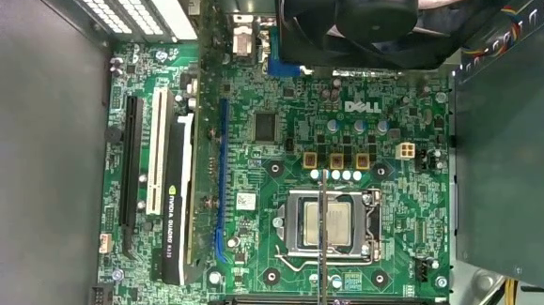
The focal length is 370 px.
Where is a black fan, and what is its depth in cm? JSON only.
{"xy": [374, 8], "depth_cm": 15.9}
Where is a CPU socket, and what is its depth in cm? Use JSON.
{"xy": [353, 211], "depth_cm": 25.7}
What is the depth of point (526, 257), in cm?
19.0
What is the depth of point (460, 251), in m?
0.265
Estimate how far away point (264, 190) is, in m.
0.262
